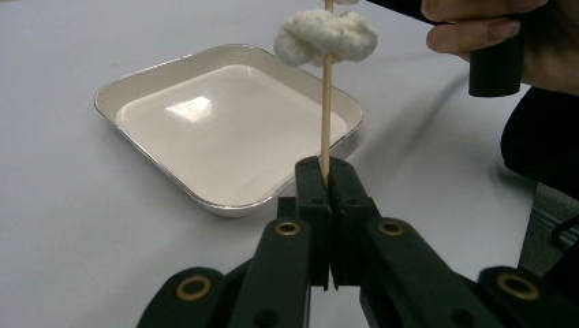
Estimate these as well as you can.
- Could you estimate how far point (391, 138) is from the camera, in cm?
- 23.7 cm
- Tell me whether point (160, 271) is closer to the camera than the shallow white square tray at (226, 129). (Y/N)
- Y
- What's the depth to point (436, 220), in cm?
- 18.3 cm
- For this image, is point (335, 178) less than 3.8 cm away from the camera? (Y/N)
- N
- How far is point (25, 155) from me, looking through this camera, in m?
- 0.175 m
